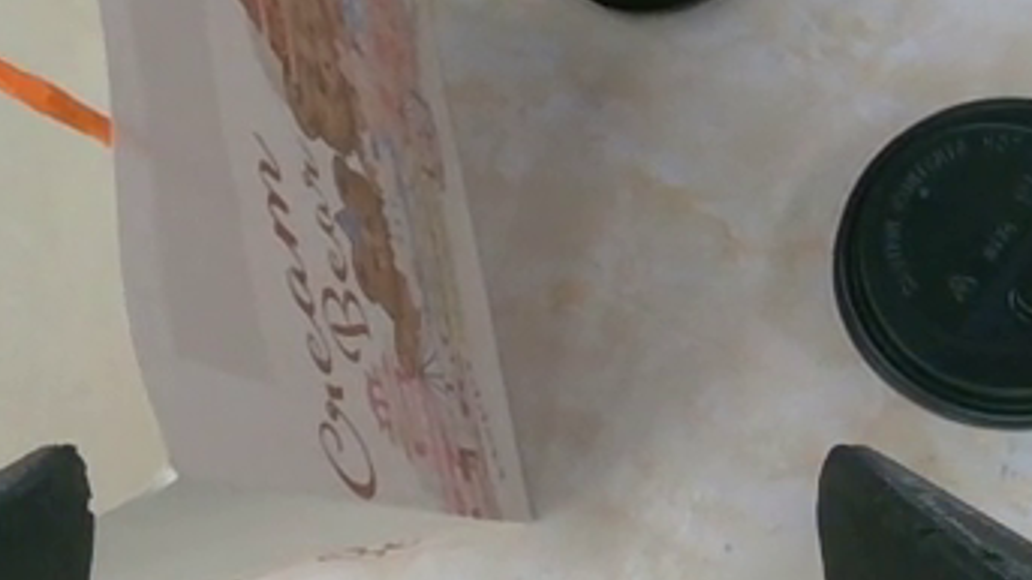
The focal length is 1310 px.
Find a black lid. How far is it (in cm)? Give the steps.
Position in the image: (1015, 250)
Endpoints: (1015, 100), (1015, 428)
Span in the image = 428 - 100 = 328 px
True span ≈ 8.7 cm
Distance from the camera = focal length · true span / span in the image = 1310 · 8.7 / 328 = 34.7 cm
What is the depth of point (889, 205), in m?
0.35
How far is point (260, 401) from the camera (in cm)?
24.4
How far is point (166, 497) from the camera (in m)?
0.21
